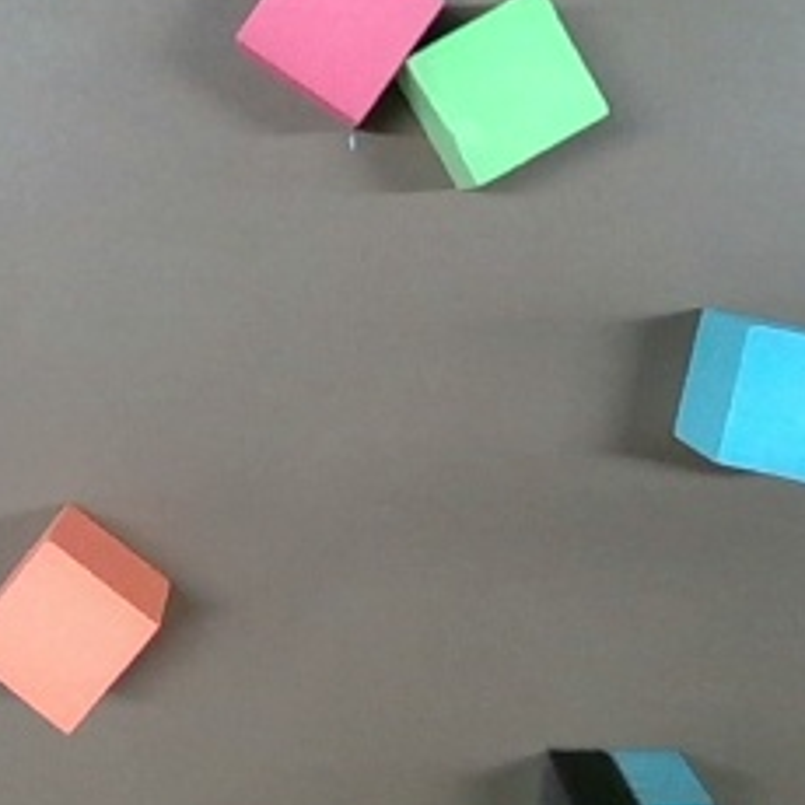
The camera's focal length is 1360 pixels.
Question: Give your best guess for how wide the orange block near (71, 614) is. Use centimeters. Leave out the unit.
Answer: 6.1

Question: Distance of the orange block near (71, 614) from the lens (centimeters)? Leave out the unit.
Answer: 56.5

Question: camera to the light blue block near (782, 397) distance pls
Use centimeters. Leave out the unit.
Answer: 55.0

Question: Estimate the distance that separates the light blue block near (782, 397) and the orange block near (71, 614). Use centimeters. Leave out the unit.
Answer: 30.5

